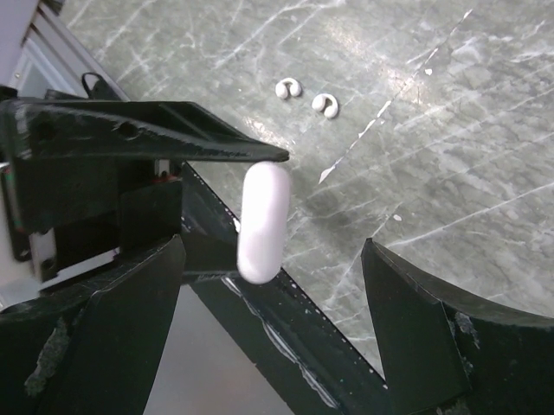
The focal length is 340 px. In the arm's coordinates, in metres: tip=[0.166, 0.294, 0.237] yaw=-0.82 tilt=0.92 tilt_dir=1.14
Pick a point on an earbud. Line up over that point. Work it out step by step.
Earbud: at (289, 86)
Going straight down, the gripper lands at: (376, 214)
Gap right in the image: about -0.096 m
Gap up in the image: about 0.140 m
Image right, in the arm's axes = (cos(yaw), sin(yaw)) = (cos(-0.82), sin(-0.82)) = (0.682, -0.731)
Image up, in the arm's axes = (-sin(yaw), cos(yaw)) = (0.731, 0.682)
Move = gap right * image right + gap up * image up = -0.096 * (0.682, -0.731) + 0.140 * (0.731, 0.682) = (0.037, 0.166) m
Goal = tip + move = (0.166, 0.294) + (0.037, 0.166) = (0.203, 0.460) m
Distance to move = sqrt(0.037^2 + 0.166^2) = 0.170 m
Already lined up (within 0.02 m)? 0.170 >= 0.02, so no
